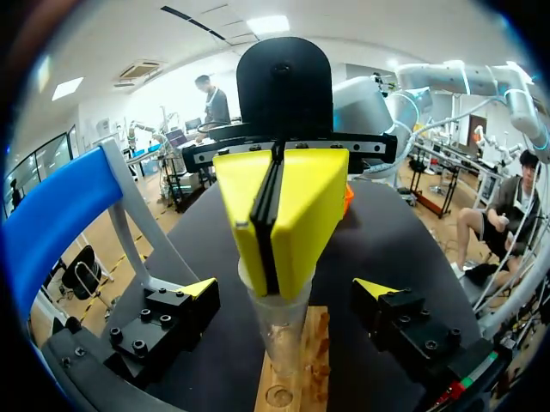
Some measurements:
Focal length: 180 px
### Which is at less depth: the spot at 187,124 or the spot at 251,318? Tell me briefly.
The spot at 251,318, I think.

### How do the spot at 261,133 and the spot at 156,251 compare, which is closer to the camera? Answer in a sentence.
It's the spot at 261,133.

### Is the spot at 289,69 in front of the spot at 161,195, as seen from the camera?
Yes

### How far does the spot at 357,156 lie from the point of view of this shot in inches? Answer in a sentence.
I'd estimate 4.6 inches.

### I want to know how far the spot at 289,69 is from the spot at 187,124. Measure in inches. Tell me briefly.
roughly 244.0 inches

